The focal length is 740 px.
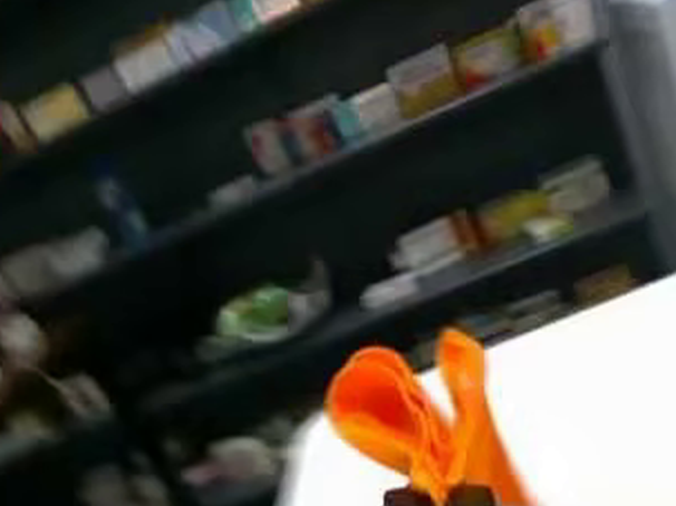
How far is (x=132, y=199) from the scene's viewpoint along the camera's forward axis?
72.25 inches

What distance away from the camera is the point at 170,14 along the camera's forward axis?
185.4cm

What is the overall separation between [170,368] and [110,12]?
89.7 cm

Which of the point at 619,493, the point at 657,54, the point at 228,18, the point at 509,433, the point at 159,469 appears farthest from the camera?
the point at 159,469

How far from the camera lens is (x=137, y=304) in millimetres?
2103

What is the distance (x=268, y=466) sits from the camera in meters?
1.972

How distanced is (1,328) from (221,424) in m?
0.685

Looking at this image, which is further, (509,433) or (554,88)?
(554,88)

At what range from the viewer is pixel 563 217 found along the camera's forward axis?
168.9cm

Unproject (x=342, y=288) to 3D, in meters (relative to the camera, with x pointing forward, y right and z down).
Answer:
(2.025, 0.016, 0.101)

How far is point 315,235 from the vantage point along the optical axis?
198.4 cm

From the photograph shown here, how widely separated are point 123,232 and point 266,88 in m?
0.500

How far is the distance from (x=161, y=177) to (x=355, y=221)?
0.523 metres

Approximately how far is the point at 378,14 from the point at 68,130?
76.4 centimetres

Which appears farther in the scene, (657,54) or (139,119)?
(139,119)

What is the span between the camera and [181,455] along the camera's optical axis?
2132 mm

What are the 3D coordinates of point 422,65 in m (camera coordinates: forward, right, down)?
(1.726, 0.200, -0.428)

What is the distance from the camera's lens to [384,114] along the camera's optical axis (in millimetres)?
1784

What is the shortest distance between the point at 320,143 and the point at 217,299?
544 millimetres

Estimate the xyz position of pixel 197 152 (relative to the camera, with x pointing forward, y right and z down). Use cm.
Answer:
(196.6, -35.8, -25.4)

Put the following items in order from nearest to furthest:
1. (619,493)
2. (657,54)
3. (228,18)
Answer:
(619,493)
(657,54)
(228,18)

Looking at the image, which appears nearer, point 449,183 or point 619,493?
point 619,493

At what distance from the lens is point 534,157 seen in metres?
1.859
